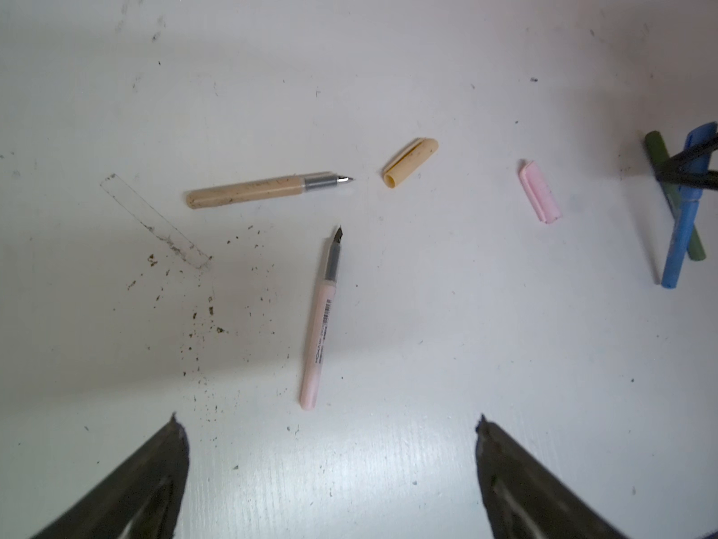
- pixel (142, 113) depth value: 20 cm.
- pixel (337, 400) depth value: 21 cm.
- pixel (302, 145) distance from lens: 24 cm.
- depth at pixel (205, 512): 18 cm.
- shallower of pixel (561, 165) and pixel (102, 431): Pixel (102, 431).
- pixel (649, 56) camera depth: 40 cm.
